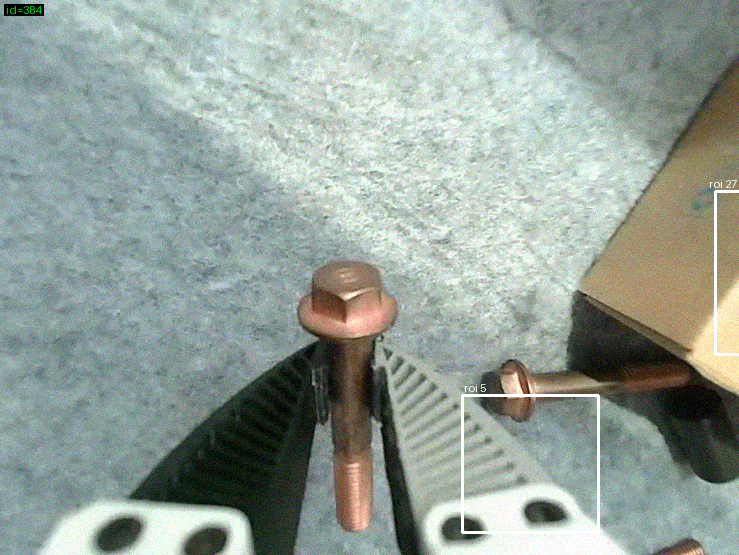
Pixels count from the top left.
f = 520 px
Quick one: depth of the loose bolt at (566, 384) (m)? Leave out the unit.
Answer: 0.172
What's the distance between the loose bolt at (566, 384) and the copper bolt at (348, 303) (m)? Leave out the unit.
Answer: 0.101
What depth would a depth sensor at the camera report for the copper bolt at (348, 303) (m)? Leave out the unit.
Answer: 0.104
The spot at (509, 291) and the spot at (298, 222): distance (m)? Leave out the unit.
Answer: 0.072
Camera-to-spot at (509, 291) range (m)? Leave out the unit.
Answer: 0.170
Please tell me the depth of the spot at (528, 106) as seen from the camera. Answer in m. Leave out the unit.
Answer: 0.153
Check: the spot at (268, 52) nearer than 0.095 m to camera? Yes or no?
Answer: no
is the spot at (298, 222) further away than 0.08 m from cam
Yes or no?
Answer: yes
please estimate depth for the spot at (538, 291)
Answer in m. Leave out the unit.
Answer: 0.171
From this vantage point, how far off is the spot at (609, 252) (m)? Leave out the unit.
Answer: 0.168
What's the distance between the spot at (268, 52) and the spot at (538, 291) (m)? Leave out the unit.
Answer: 0.109
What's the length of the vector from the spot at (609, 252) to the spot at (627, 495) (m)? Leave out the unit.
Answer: 0.101
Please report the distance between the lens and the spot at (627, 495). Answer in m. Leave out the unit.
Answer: 0.202
